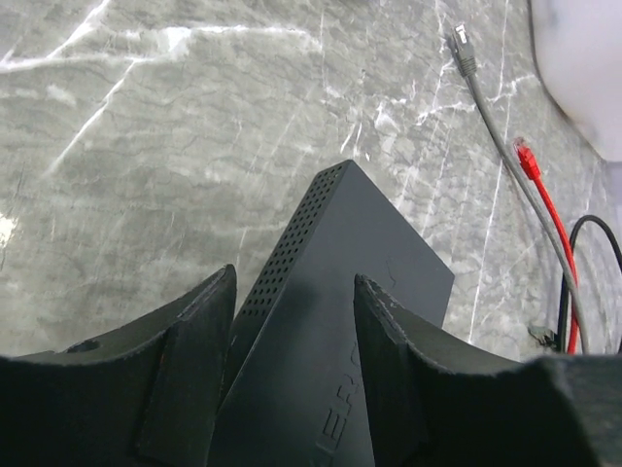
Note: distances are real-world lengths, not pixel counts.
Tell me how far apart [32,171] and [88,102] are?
3.2 centimetres

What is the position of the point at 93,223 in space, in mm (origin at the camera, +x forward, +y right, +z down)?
(131, -75, -4)

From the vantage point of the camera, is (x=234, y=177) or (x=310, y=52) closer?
(x=234, y=177)

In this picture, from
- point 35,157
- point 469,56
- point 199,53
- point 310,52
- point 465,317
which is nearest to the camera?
point 35,157

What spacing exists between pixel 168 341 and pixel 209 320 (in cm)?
3.0

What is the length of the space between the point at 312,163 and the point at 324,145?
0.050 ft

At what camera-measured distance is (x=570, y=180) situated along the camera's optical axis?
1.583ft

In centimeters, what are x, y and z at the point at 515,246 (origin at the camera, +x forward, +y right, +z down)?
(34.1, 18.6, 1.0)

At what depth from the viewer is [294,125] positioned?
19.7 cm

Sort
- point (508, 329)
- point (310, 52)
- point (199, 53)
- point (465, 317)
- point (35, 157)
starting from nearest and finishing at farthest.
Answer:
1. point (35, 157)
2. point (199, 53)
3. point (310, 52)
4. point (465, 317)
5. point (508, 329)

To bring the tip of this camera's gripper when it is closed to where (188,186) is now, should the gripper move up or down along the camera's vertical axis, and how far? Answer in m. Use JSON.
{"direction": "up", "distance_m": 0.038}

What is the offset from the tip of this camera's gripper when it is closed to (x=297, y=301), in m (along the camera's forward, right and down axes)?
(-0.001, 0.001, 0.008)

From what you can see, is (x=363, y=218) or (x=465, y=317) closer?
(x=363, y=218)

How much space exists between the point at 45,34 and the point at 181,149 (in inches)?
2.28

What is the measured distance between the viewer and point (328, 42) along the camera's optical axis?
0.742 feet

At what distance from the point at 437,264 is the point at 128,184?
0.159 metres

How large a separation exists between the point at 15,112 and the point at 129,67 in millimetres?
44

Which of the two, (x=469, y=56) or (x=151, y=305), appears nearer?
(x=151, y=305)

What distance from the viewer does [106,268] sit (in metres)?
0.131

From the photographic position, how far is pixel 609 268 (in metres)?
0.529

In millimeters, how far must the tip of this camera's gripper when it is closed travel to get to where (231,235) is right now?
36

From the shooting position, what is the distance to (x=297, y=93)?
7.98 inches

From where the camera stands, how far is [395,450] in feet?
0.267

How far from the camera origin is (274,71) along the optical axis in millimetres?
195

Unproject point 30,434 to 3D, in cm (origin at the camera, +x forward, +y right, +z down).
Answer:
(4.7, -3.5, 2.5)

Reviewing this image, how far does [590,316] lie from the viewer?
440 millimetres

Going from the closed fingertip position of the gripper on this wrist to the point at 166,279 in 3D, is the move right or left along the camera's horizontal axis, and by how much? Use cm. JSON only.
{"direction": "left", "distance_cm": 4.8}
